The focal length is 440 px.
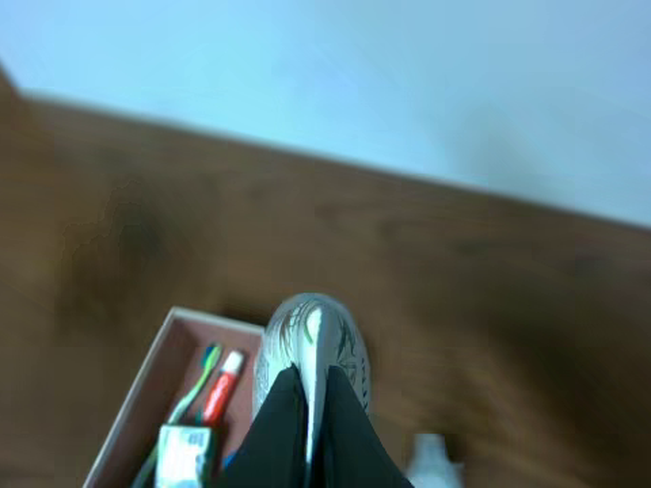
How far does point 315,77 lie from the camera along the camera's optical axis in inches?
22.59

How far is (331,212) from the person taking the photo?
0.62 metres

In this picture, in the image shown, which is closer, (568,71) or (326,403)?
(326,403)

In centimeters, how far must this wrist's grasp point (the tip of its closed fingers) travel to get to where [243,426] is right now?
41.9

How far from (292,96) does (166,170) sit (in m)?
0.24

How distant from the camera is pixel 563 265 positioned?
552 mm

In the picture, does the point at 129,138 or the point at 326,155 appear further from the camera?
the point at 129,138

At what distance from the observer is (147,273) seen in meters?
0.59

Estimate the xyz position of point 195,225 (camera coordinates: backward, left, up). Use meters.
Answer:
(-0.631, 0.188, 0.027)

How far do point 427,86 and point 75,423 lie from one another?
1.854ft

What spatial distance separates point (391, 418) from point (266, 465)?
447mm

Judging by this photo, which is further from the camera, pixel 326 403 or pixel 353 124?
pixel 353 124

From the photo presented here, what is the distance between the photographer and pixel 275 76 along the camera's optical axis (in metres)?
0.60

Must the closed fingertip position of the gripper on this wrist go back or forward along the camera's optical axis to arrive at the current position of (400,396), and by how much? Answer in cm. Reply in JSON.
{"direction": "forward", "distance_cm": 38.5}

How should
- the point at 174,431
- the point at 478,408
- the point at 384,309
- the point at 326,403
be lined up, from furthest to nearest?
the point at 384,309 → the point at 478,408 → the point at 174,431 → the point at 326,403

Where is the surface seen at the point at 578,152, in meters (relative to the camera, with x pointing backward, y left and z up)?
(-0.524, -0.297, 0.108)

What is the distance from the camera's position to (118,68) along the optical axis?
701mm

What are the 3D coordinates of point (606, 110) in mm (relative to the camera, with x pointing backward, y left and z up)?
(-471, -297, 141)

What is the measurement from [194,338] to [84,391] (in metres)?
0.15

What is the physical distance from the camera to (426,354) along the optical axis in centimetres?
50.3

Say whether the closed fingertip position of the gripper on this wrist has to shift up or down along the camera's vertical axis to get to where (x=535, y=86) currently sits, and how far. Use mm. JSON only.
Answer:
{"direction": "up", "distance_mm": 205}

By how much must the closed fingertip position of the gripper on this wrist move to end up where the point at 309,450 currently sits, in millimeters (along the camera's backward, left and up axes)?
(29, -1, 3)

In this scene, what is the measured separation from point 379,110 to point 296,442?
0.56 metres

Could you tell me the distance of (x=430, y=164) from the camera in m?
0.62

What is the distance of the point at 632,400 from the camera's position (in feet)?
1.51

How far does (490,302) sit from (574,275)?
0.364 ft

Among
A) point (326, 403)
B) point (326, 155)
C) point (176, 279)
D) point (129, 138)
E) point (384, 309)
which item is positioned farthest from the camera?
point (129, 138)
